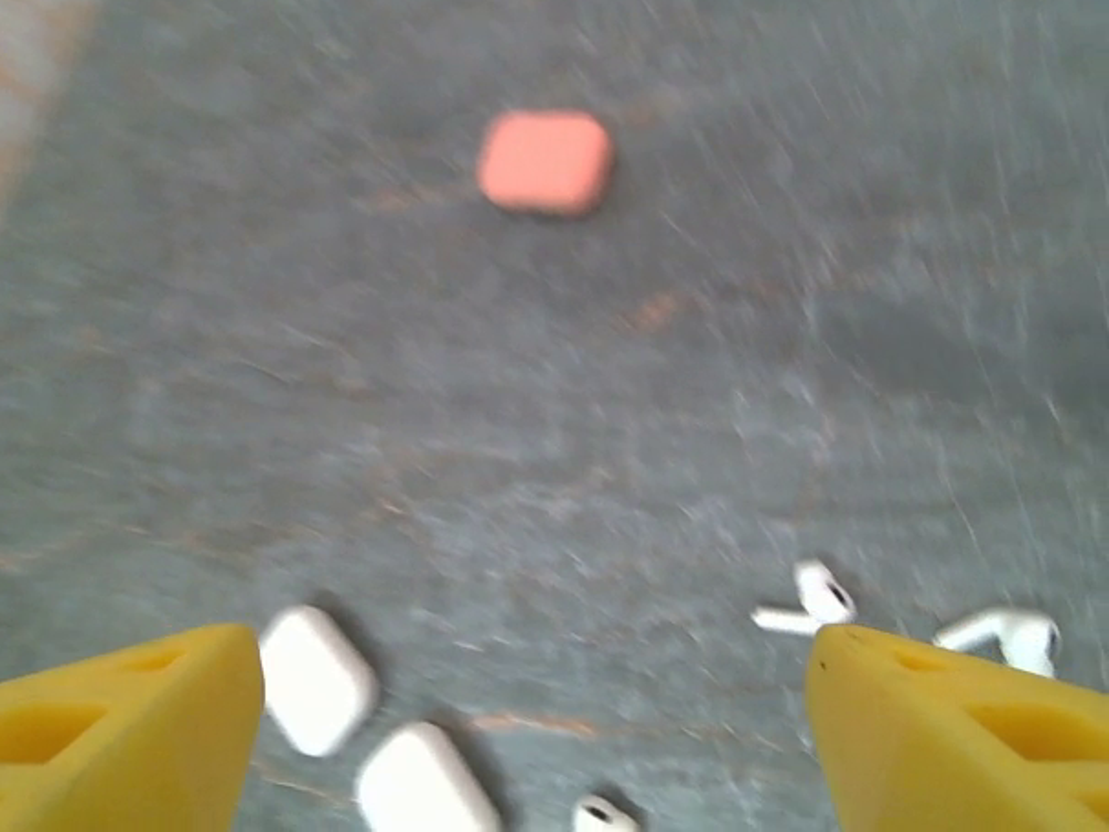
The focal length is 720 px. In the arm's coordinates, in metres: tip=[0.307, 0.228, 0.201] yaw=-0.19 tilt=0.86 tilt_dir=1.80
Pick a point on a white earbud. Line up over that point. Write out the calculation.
White earbud: at (1029, 635)
Where the gripper would land: (756, 633)
Gap right in the image ≈ 0.081 m
Gap up in the image ≈ -0.001 m
Image right, in the arm's axes = (cos(yaw), sin(yaw)) = (cos(-0.19), sin(-0.19)) = (0.982, -0.189)
Image up, in the arm's axes = (-sin(yaw), cos(yaw)) = (0.189, 0.982)
Move = gap right × image right + gap up × image up = 0.081 × (0.982, -0.189) + (-0.001) × (0.189, 0.982) = (0.079, -0.016) m
Target = tip + move = (0.307, 0.228) + (0.079, -0.016) = (0.386, 0.212) m
Distance to move = √(0.079² + (-0.016)²) = 0.081 m
Lined up already (within 0.02 m)? 0.081 ≥ 0.02, so no
